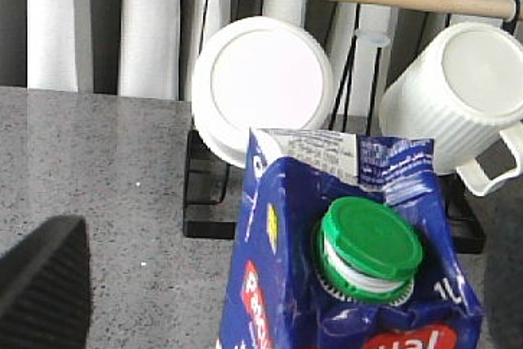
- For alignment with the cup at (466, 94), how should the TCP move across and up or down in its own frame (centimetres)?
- Right: 11.0 cm; down: 9.5 cm
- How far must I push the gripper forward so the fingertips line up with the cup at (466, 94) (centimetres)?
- Roughly 31.9 cm
